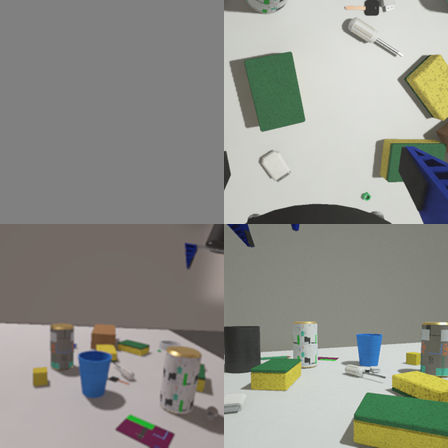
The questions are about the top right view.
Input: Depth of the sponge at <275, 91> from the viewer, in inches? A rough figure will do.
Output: Roughly 14 inches.
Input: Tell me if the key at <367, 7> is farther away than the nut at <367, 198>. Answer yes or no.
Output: No.
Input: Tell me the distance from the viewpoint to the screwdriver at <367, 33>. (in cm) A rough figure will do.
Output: Maybe 40 centimeters.
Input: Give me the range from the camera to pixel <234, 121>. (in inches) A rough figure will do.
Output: 15 inches, roughly.
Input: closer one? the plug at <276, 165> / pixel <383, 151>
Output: Pretty sure it's the plug at <276, 165>.
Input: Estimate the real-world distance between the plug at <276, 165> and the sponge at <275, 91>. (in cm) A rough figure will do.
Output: Straight line: 12 centimeters.
